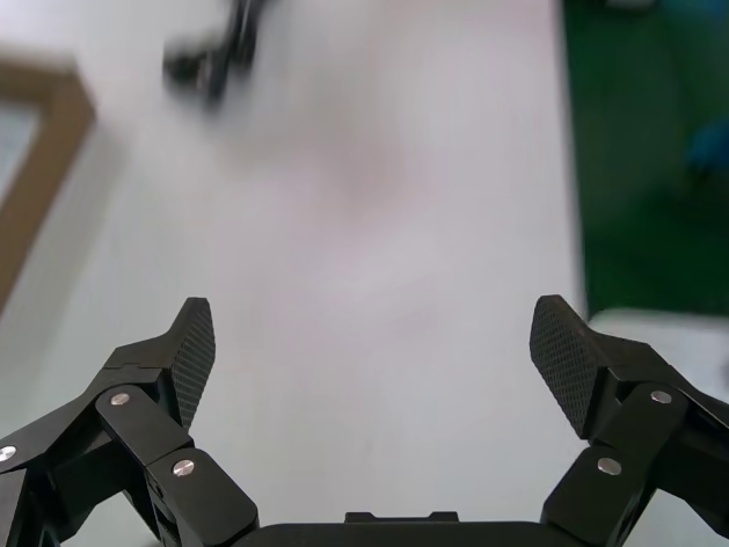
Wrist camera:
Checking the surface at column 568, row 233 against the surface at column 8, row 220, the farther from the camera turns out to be the surface at column 568, row 233.
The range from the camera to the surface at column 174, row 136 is 38.2 centimeters.
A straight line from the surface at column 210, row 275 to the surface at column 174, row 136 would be 12.2 centimeters long.
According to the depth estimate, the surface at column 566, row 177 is 40.8 centimeters from the camera.
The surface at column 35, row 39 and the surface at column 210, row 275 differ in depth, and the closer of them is the surface at column 210, row 275.
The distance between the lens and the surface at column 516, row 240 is 38.0 centimeters.
